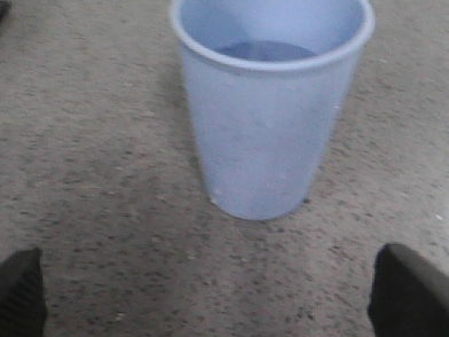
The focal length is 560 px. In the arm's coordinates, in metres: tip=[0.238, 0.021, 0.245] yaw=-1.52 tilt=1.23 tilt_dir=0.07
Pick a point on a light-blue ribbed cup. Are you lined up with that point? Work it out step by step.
Light-blue ribbed cup: at (273, 34)
Spot straight below the gripper: below the picture
Offset right in the picture ≈ 0.029 m
Offset up in the picture ≈ 0.175 m
Picture right, in the arm's axes = (cos(yaw), sin(yaw)) = (cos(-1.52), sin(-1.52)) = (0.051, -0.999)
Picture up, in the arm's axes = (-sin(yaw), cos(yaw)) = (0.999, 0.051)
Move = offset right × picture right + offset up × picture up = 0.029 × (0.051, -0.999) + 0.175 × (0.999, 0.051) = (0.176, -0.020) m
New position = tip + move = (0.238, 0.021) + (0.176, -0.020) = (0.414, 0.001) m
Distance to move = √(0.176² + (-0.020)²) = 0.177 m
Lined up (within 0.02 m)? 0.177 ≥ 0.02, so no
